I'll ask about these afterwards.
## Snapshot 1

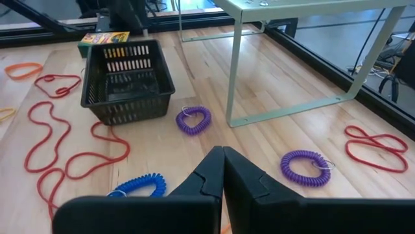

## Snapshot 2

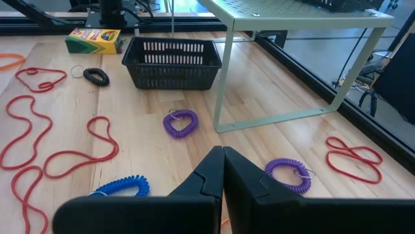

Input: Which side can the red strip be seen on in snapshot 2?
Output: right
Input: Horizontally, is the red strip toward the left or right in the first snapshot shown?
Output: right
